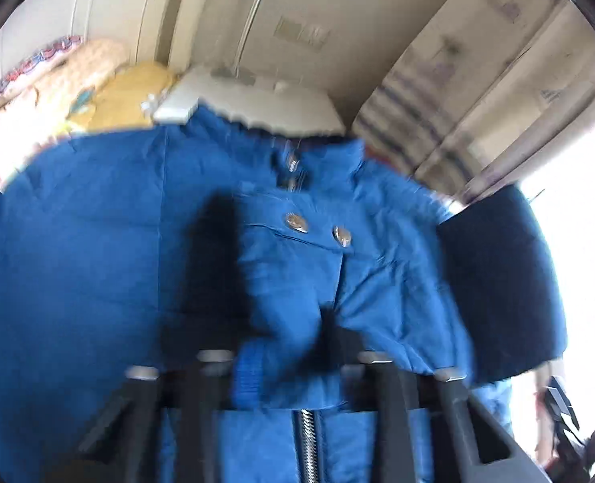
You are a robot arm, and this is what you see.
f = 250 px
The estimated depth of the spot at x=176, y=311 from the camera is 12.1cm.
The camera is separated from the spot at x=356, y=104 by 88.6cm.
The direct distance between the spot at x=106, y=197 and the spot at x=176, y=311 works out to 9.5cm.
distance from the spot at x=262, y=321 to the spot at x=356, y=104 is roughly 102.0cm
